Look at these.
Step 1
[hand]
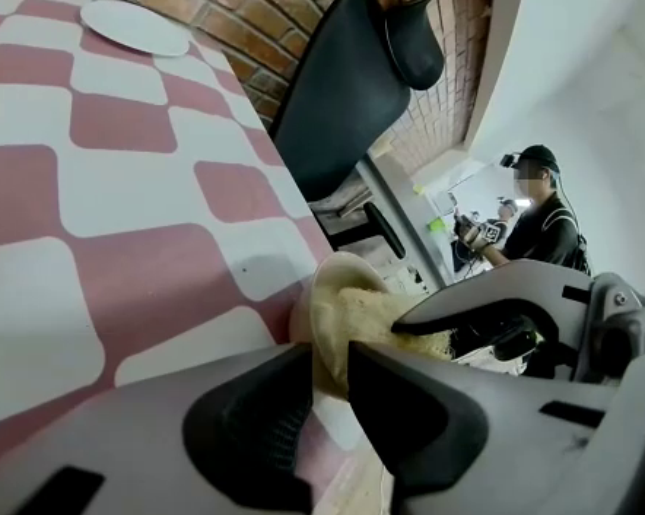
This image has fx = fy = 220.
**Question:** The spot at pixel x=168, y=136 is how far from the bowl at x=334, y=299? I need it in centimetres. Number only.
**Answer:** 18.8

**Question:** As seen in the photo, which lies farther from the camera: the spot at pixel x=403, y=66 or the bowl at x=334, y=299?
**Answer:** spot at pixel x=403, y=66

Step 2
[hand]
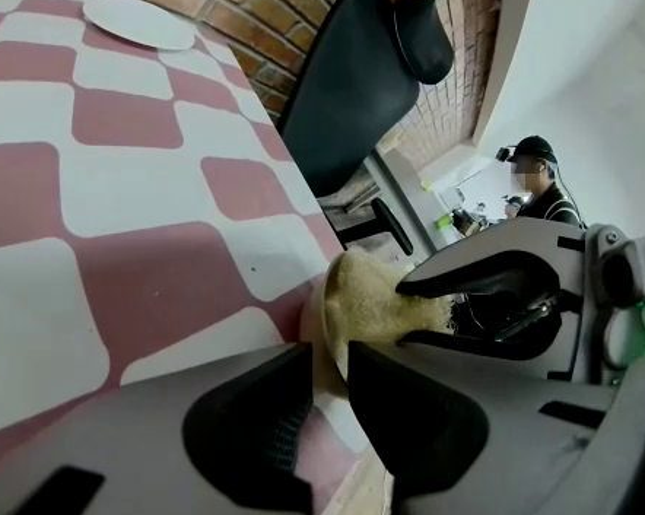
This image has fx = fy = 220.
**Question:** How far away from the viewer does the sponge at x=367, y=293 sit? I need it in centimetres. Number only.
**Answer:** 13.0

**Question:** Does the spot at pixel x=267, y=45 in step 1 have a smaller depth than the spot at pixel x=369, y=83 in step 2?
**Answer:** yes

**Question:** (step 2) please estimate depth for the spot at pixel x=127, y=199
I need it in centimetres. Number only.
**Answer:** 10.4

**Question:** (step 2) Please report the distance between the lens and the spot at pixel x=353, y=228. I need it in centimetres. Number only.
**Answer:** 87.9

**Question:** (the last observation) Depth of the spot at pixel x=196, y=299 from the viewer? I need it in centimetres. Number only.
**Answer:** 11.6

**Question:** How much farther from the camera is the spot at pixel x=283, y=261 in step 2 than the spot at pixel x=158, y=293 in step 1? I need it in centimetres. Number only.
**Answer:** 7.2

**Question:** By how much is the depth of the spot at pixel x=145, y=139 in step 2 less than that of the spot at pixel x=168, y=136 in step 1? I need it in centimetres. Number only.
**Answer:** 2.5

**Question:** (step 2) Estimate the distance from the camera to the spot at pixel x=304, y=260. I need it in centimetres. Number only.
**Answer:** 19.7

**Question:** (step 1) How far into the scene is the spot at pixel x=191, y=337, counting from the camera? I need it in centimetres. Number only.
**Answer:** 11.1

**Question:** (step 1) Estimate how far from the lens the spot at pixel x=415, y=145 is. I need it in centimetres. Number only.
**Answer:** 141.5

